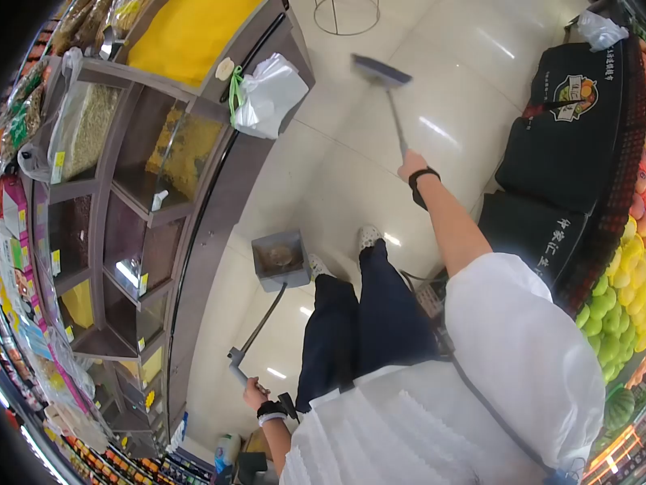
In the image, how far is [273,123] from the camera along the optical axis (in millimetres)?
710

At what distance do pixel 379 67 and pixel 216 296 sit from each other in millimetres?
1600

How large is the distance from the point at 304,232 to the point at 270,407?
0.92 meters

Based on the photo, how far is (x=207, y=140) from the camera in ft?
2.31

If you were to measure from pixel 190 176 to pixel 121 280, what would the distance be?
445 millimetres

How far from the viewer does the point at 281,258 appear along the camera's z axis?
1244 mm

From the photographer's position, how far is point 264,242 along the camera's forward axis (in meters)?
1.21

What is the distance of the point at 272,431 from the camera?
43.5cm

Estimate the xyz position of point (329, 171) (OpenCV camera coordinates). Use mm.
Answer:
(31, -368, 1253)

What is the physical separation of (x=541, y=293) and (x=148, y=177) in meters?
1.16

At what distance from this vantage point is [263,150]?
1.15 m

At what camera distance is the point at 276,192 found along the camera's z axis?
1250mm

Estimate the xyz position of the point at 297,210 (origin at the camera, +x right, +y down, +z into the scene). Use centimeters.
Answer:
(-13.2, -16.5, 128.5)

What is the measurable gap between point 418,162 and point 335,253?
868 mm

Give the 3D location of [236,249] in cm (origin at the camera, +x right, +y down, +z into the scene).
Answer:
(-47.4, 3.4, 130.0)

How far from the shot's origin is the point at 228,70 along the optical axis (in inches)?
17.27

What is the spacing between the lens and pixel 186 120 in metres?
0.72
